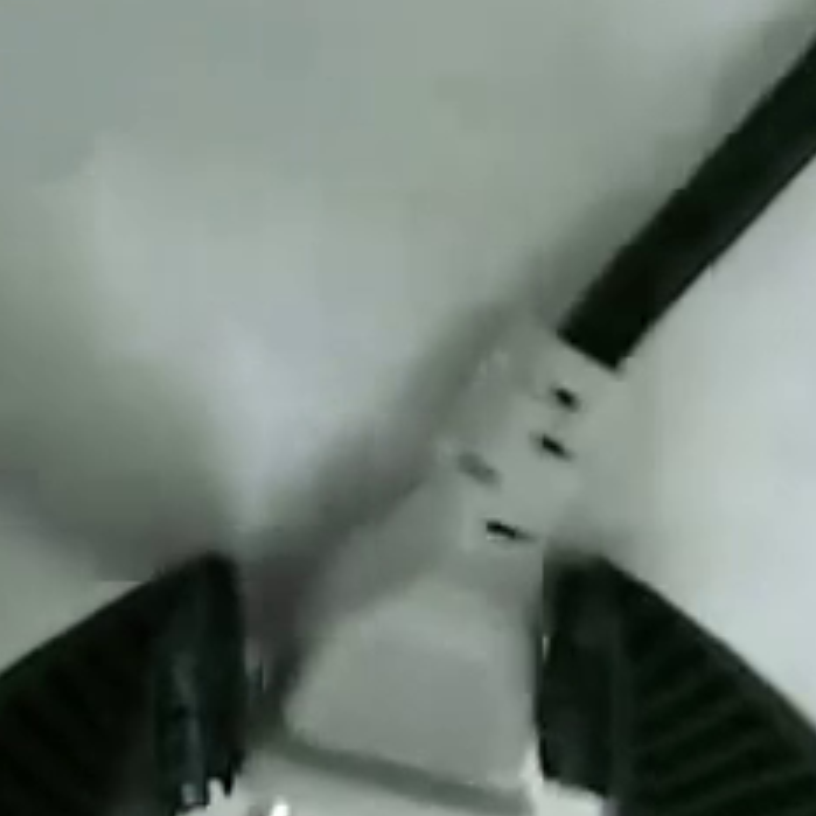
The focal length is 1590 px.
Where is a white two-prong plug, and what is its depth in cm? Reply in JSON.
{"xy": [408, 709], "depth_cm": 12.3}
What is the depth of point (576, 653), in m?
0.114
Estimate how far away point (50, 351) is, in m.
0.114
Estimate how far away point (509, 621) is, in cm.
11.9
